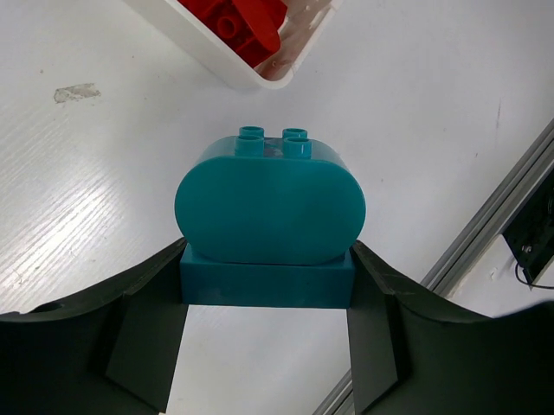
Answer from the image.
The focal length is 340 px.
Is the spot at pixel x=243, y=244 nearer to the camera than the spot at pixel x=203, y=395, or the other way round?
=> the spot at pixel x=243, y=244
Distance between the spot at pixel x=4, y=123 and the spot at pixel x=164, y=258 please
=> about 208 mm
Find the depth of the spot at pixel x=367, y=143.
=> about 348 mm
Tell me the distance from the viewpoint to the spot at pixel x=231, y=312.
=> about 324 mm
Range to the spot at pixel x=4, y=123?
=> about 236 mm
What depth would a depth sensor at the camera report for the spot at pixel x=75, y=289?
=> about 270 mm
